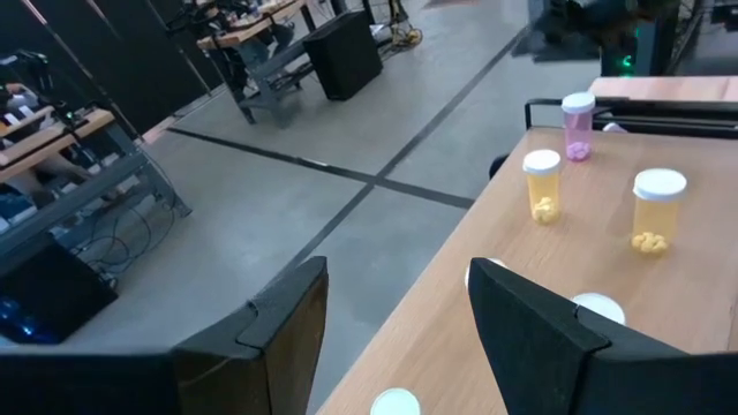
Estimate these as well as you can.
1. please estimate depth for pixel (29, 98)
[metres] Digits only.
2.41
2. distance camera pixel (296, 251)
[metres] Digits only.
1.95
3. Give the depth of pixel (714, 58) relative to the camera. [metres] Digits only.
1.76
4. I want to know how far pixel (482, 200) is from the camera. [metres] Digits only.
0.37
